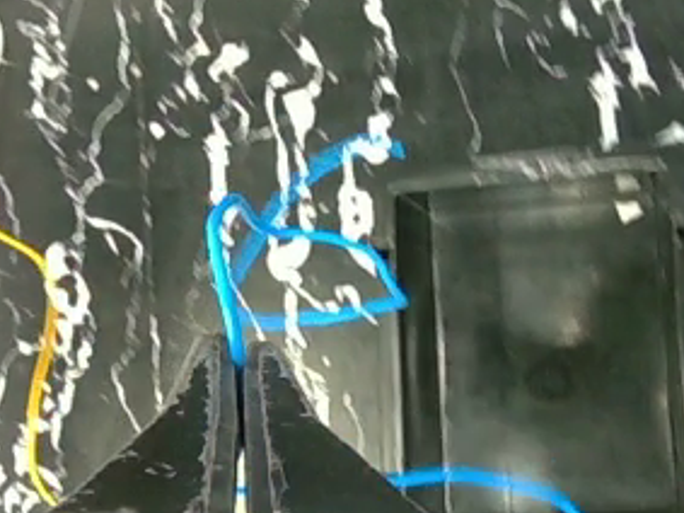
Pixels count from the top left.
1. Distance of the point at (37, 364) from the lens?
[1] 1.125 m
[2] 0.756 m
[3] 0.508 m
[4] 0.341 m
3
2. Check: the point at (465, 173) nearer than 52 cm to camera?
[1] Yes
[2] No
1
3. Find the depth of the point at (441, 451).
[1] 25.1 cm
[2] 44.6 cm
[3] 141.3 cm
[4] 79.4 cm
2
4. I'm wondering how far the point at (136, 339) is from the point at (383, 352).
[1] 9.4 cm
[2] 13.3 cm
2
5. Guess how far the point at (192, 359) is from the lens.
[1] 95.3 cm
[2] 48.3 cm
2
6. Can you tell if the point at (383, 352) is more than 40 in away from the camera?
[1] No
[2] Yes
1
